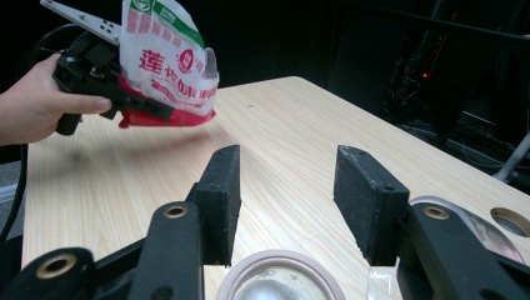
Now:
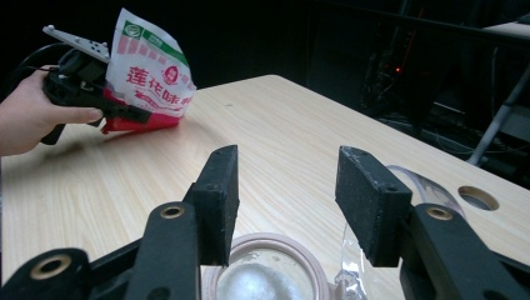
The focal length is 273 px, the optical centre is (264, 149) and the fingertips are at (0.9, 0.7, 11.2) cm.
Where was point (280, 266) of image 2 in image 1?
[297, 285]
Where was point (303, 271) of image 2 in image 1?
[322, 295]
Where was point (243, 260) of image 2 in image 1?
[259, 276]
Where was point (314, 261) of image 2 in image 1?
[330, 280]
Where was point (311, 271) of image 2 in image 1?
[329, 291]
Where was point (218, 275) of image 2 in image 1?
[233, 293]
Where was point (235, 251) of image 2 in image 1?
[252, 268]
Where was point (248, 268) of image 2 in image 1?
[264, 284]
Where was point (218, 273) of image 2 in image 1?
[233, 290]
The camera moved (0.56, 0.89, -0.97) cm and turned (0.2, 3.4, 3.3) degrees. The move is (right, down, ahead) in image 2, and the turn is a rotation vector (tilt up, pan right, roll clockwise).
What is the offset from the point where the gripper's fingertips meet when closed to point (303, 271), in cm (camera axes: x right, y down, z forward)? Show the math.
Same point in image 1: (322, 295)
Lens distortion: small
Corrected for the turn = (322, 295) rotated by (-0.2, -3.4, -3.3) degrees = (314, 291)
Disparity in y = 291 − 271 = 20 px
Pixels from centre = 291 − 149 = 142 px
Depth = (focal length × move down − pixels from centre × move ahead) / disparity = (273 × 0.89 − 142 × (-0.97)) / 20 = (242.97 − (-137.74)) / 20 = 380.71 / 20 = 19.0 cm
Right of the camera = (x − centre x) × depth / focal length = (303 − 264) × 19.0 / 273 = 2.7 cm
Down from the camera = (y − centre y) × depth / focal length = (271 − 149) × 19.0 / 273 = 8.5 cm
Offset = (right, down, depth) − fingertips = (2.7, 8.5, 19.0) − (0.9, 0.7, 11.2) = (1.8, 7.8, 7.8) cm
Would the fingertips close on that exact spot? no
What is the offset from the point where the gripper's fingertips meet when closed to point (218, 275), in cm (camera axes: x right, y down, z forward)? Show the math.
Same point in image 1: (233, 293)
Lens distortion: small
Corrected for the turn = (233, 293) rotated by (-0.2, -3.4, -3.3) degrees = (225, 297)
Disparity in y = 297 − 275 = 22 px
Pixels from centre = 297 − 149 = 148 px
Depth = (focal length × move down − pixels from centre × move ahead) / disparity = (273 × 0.89 − 148 × (-0.97)) / 22 = (242.97 − (-143.56)) / 22 = 386.53 / 22 = 17.6 cm
Right of the camera = (x − centre x) × depth / focal length = (218 − 264) × 17.6 / 273 = -3.0 cm
Down from the camera = (y − centre y) × depth / focal length = (275 − 149) × 17.6 / 273 = 8.1 cm
Offset = (right, down, depth) − fingertips = (-3.0, 8.1, 17.6) − (0.9, 0.7, 11.2) = (-3.9, 7.4, 6.4) cm
Would the fingertips close on that exact spot? no
